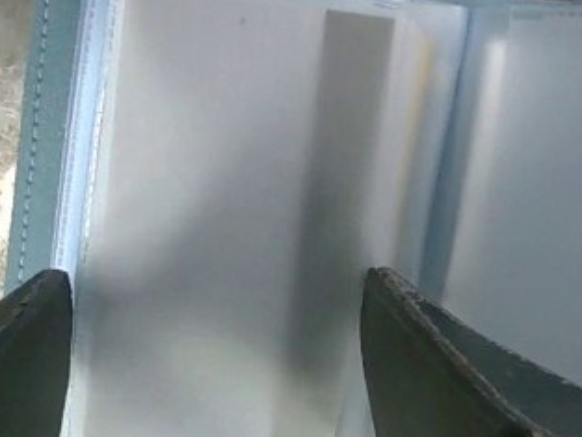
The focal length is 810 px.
Input: Can you estimate how far point column 6, row 397 is from point column 369, row 285? Use cm. Digits only.
Output: 6.8
Input: Which has more distance from the camera: point column 6, row 397 or point column 529, row 225?
Output: point column 529, row 225
Input: Looking at this photo, what's the depth of point column 15, row 179? Use cm. Digits only.
Output: 16.3
